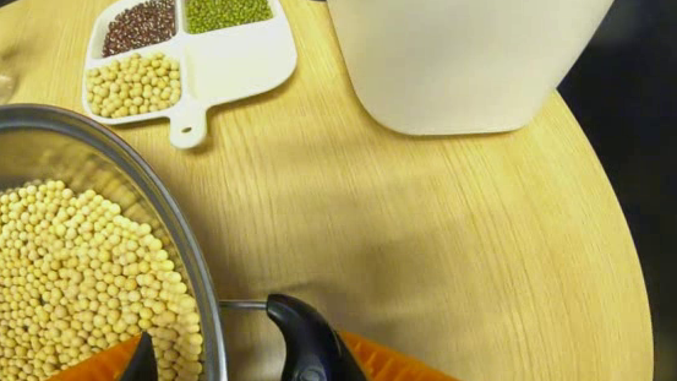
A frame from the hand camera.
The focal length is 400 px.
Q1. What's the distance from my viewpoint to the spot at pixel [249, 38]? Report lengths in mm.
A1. 249 millimeters

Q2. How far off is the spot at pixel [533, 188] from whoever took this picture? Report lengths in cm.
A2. 22.6 centimeters

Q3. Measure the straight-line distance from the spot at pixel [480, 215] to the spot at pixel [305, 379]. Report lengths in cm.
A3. 14.2 centimeters

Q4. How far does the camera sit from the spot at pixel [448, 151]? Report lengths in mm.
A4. 233 millimeters

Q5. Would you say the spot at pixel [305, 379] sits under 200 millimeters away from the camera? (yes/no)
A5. yes

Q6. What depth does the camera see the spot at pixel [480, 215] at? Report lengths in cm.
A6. 21.7 centimeters

